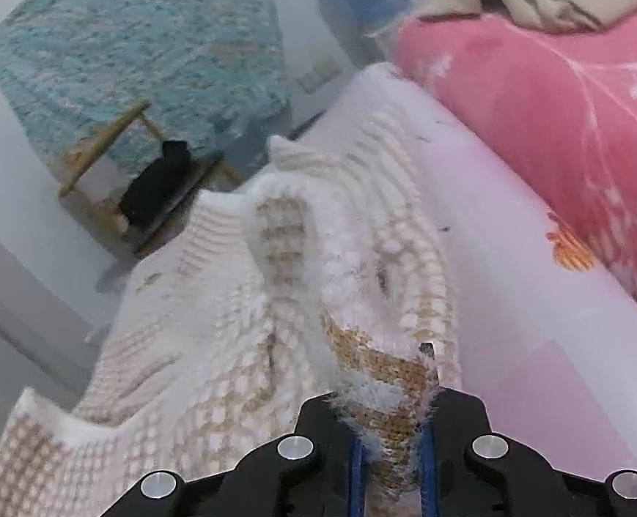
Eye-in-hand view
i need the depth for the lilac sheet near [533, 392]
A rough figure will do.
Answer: 7 in
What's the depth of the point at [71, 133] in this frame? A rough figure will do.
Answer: 64 in
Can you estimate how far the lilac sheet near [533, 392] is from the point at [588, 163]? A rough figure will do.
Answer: 6 in
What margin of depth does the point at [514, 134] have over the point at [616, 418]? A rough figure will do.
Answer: 7 in
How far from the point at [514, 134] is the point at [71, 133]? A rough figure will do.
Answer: 72 in
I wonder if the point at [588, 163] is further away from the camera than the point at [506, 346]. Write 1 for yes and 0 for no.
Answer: 1
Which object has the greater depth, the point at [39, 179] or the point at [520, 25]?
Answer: The point at [39, 179]
